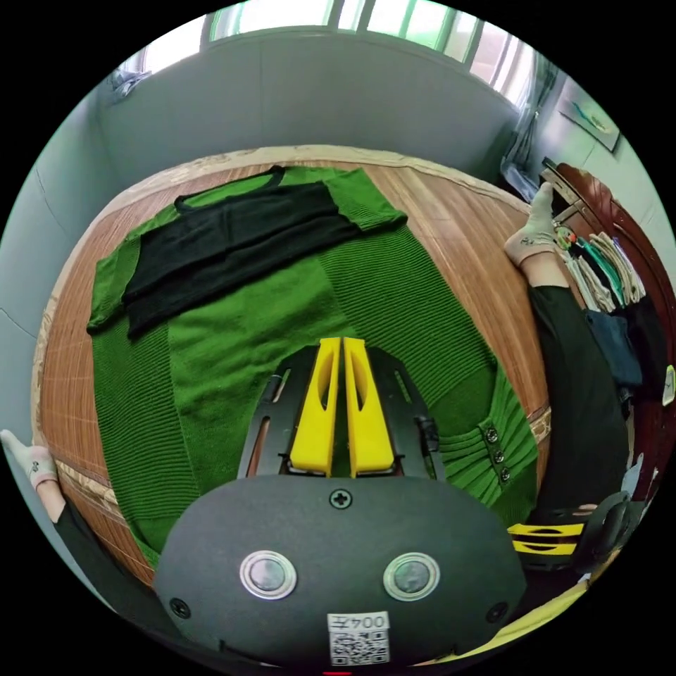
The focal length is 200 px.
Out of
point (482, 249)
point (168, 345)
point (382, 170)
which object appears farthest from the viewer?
point (382, 170)

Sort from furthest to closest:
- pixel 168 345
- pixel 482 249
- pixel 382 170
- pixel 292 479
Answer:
pixel 382 170 > pixel 482 249 > pixel 168 345 > pixel 292 479

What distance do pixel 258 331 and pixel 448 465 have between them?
242mm

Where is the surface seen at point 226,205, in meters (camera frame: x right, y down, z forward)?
(-0.195, -0.235, 0.259)

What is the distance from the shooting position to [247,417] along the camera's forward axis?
0.543 ft

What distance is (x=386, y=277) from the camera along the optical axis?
0.796ft

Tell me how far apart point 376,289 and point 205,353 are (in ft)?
0.68

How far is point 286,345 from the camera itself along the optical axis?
196mm

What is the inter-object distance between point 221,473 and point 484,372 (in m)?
0.31

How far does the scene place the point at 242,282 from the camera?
0.22 metres

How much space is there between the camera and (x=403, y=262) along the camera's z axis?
25.7 centimetres

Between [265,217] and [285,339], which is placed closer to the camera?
[285,339]

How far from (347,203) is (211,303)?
0.860 feet

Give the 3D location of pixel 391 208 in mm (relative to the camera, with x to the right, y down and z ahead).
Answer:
(90, -234, 294)

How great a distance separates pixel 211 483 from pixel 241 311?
18.0cm

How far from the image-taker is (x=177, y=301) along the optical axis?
0.639 ft

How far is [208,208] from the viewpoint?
257mm

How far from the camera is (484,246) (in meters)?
0.33

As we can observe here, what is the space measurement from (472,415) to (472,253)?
297 millimetres

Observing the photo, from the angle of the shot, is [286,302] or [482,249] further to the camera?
[482,249]

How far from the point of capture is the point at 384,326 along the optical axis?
21.3 cm

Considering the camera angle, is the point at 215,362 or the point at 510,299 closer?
the point at 215,362

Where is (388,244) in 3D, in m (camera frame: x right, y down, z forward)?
(0.070, -0.144, 0.266)
